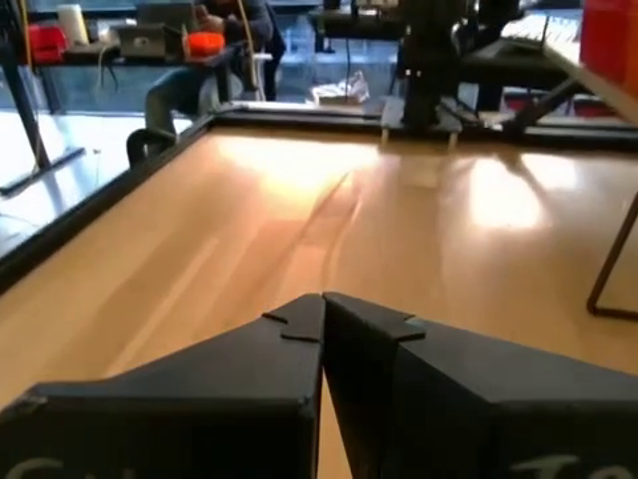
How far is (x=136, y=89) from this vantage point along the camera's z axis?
3.058 meters

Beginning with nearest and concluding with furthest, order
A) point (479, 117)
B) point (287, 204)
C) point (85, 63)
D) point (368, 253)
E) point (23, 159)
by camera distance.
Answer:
point (368, 253) < point (287, 204) < point (479, 117) < point (85, 63) < point (23, 159)

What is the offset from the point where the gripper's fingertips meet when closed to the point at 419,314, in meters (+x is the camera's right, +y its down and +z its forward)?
(0.082, 0.041, 0.254)

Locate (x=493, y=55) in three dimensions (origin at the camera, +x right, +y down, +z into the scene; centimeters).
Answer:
(39.1, -41.6, 101.2)

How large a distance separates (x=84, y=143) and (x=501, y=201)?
3127 mm

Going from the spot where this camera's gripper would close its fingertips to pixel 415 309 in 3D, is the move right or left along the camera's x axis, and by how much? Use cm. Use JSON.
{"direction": "right", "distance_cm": 8.0}

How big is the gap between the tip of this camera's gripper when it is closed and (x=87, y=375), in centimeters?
25.9

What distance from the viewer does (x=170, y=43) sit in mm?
1833

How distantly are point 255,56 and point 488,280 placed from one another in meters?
2.252

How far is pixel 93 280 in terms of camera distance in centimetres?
39.3

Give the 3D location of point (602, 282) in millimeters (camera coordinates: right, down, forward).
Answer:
(225, 35, 361)

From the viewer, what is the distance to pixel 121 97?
10.240ft

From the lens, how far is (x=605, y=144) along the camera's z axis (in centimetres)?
70.3

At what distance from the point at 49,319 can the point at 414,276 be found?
1.066ft

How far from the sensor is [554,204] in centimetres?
55.0

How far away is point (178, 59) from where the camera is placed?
1.882 meters

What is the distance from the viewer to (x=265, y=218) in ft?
1.662

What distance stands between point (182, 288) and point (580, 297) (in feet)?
1.150

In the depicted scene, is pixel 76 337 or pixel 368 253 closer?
pixel 76 337

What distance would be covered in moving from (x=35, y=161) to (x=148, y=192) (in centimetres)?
256.8

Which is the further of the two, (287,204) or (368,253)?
(287,204)

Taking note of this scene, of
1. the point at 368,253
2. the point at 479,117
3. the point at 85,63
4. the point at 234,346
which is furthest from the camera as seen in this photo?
the point at 85,63

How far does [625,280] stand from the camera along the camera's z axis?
41.5 centimetres

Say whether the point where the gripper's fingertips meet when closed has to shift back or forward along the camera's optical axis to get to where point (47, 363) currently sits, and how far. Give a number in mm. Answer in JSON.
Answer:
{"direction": "forward", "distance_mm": 190}

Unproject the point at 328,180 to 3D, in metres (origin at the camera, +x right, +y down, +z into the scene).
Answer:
(0.012, -0.083, 0.609)

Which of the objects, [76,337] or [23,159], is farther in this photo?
[23,159]

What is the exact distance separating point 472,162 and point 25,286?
0.604m
